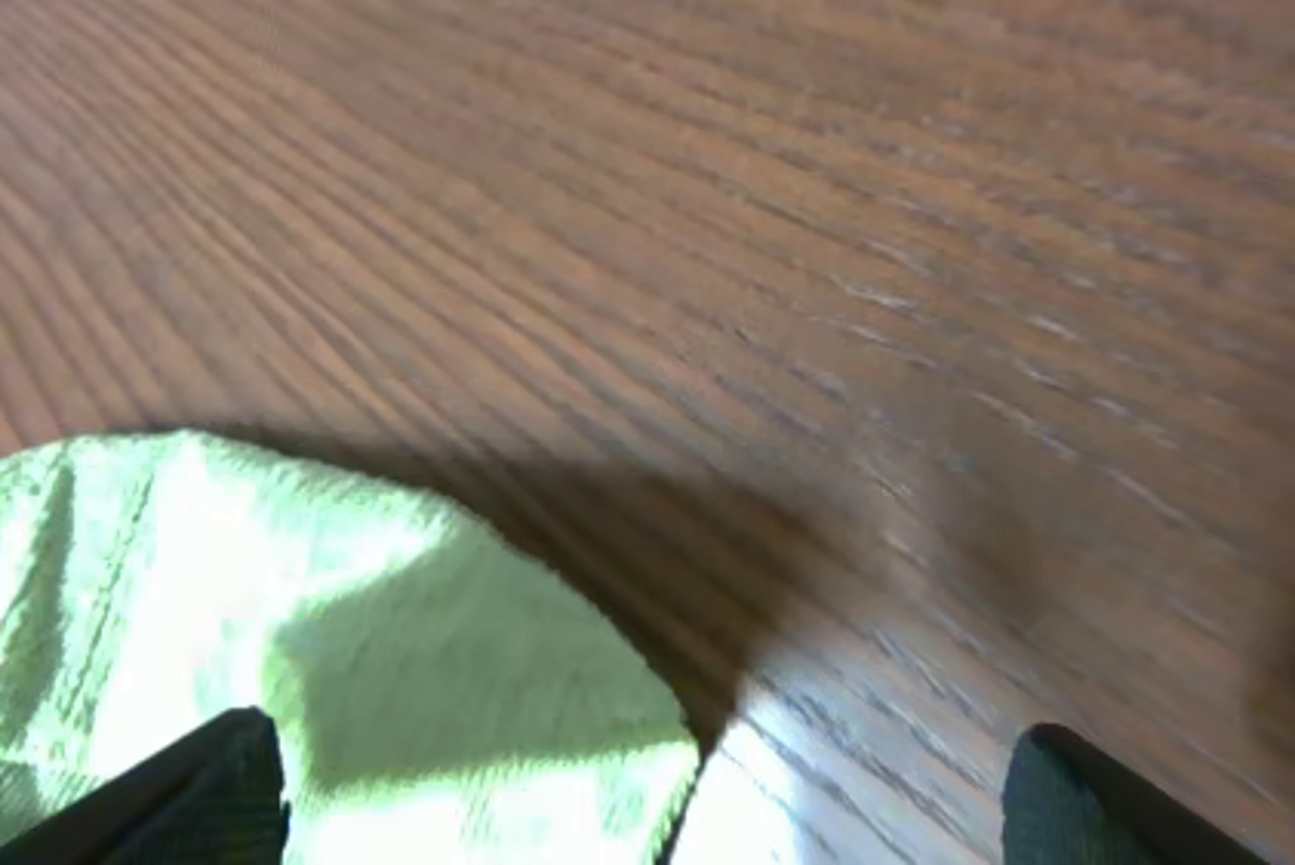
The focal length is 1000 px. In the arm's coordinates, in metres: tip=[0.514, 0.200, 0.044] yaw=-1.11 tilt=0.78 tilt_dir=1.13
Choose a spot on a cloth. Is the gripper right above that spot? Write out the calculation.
Cloth: at (139, 583)
Going straight down, the gripper lands at: (837, 731)
Gap right in the picture ~ -0.136 m
Gap up in the picture ~ 0.019 m
Picture right, in the arm's axes = (cos(yaw), sin(yaw)) = (cos(-1.11), sin(-1.11)) = (0.445, -0.896)
Picture up, in the arm's axes = (-sin(yaw), cos(yaw)) = (0.896, 0.445)
Move = gap right * picture right + gap up * picture up = -0.136 * (0.445, -0.896) + 0.019 * (0.896, 0.445) = (-0.043, 0.130) m
New position = tip + move = (0.514, 0.200) + (-0.043, 0.130) = (0.471, 0.330) m
Length of the move = sqrt((-0.043)**2 + 0.130**2) = 0.137 m
Lined up (within 0.02 m)? 0.137 >= 0.02, so no
